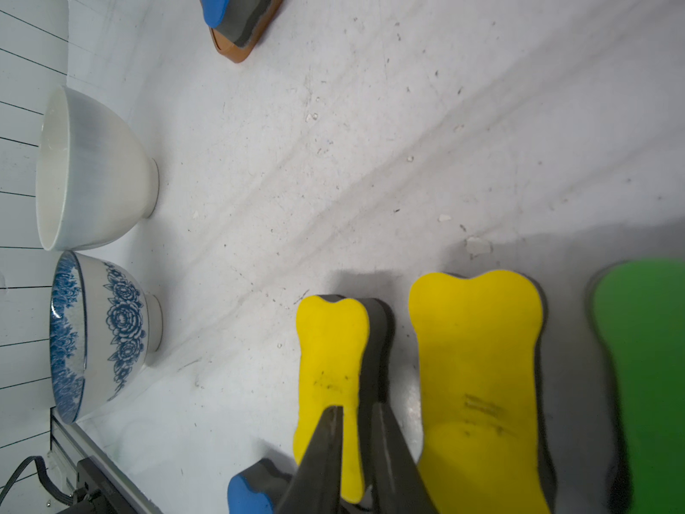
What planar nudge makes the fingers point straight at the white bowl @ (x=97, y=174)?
18.6 centimeters left, 4.6 centimeters up.

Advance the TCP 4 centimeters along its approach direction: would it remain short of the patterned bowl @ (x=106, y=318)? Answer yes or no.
Yes.

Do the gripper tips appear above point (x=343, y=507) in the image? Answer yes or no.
Yes.

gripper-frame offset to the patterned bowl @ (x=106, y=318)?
17.1 centimeters left, 3.4 centimeters down, 9.3 centimeters forward.

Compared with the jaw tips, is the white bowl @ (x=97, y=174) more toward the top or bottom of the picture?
Top.

